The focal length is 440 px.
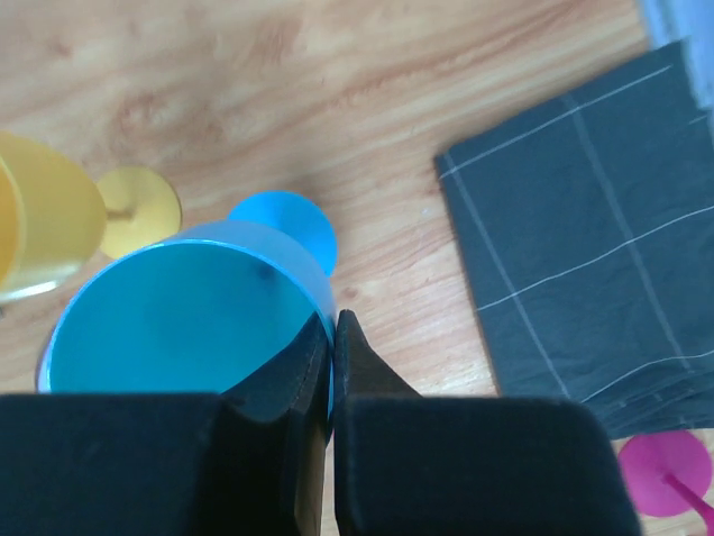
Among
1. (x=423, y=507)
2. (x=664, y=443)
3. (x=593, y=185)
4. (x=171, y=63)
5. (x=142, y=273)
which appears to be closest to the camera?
(x=423, y=507)

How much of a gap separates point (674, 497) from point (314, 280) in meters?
0.378

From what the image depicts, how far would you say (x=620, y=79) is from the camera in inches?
11.22

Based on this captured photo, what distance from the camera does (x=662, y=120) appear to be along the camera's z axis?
11.23 inches

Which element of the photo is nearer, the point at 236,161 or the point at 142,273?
the point at 142,273

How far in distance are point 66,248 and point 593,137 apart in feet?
1.035

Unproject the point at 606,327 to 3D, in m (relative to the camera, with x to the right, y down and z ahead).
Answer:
(0.177, 0.042, 0.308)

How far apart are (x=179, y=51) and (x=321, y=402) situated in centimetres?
31.9

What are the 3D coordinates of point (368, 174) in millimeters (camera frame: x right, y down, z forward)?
(9, -69, 322)

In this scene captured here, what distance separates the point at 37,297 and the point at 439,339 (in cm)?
31.8

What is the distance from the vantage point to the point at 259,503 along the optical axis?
0.164 feet

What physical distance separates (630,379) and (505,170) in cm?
17.7

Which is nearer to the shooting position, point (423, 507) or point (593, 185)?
point (423, 507)

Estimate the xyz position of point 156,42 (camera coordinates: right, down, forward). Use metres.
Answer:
(-0.146, -0.165, 0.313)

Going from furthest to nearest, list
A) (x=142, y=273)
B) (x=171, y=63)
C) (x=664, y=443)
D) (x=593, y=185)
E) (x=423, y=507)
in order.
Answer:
(x=664, y=443) > (x=171, y=63) > (x=593, y=185) > (x=142, y=273) > (x=423, y=507)

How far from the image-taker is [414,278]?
331mm

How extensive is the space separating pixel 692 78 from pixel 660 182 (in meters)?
0.069

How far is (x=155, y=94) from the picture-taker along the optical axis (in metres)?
0.318

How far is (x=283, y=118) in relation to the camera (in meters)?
0.318

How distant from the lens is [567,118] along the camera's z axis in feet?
0.950

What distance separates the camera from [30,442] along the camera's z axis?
0.102 ft

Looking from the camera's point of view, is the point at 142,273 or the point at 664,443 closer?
the point at 142,273

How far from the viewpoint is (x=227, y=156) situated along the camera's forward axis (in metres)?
0.323
